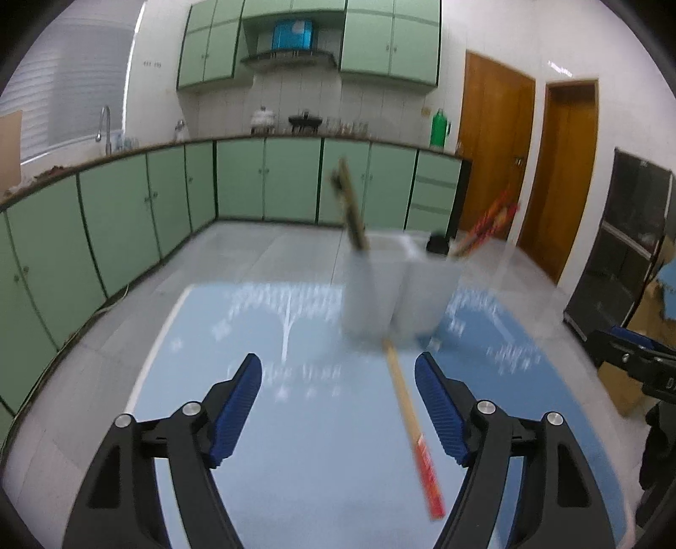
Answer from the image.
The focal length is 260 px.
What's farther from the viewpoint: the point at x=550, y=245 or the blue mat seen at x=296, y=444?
The point at x=550, y=245 is farther.
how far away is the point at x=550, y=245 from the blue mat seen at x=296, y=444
Somewhere around 279.6 cm.
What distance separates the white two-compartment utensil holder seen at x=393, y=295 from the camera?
Depth: 30.3 cm.
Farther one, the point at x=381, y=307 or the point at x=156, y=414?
I think the point at x=381, y=307.
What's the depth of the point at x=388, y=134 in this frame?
It's about 210.9 cm away.
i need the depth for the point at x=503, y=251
The point at x=503, y=251 sits about 219.7 cm away.
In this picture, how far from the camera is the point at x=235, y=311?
Somewhere near 35.2 cm.
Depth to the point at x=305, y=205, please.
The camera is 203.7 cm from the point at x=305, y=205.
